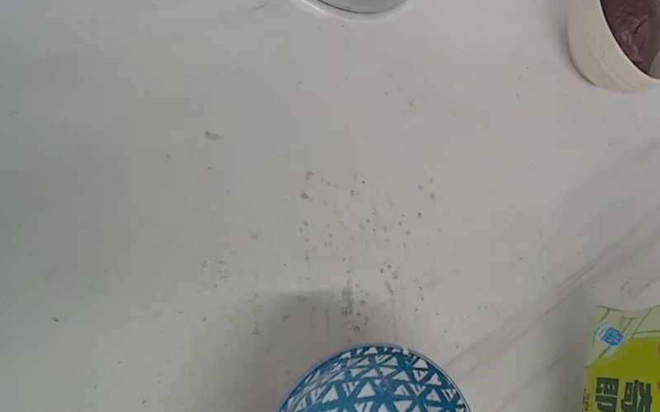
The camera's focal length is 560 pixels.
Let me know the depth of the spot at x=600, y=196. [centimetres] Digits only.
45.9
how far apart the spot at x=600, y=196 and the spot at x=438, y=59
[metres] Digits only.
0.187
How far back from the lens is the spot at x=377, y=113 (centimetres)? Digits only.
37.7
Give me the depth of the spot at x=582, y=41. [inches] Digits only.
17.9
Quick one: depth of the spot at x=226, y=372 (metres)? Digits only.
0.289
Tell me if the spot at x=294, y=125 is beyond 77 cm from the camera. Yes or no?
no
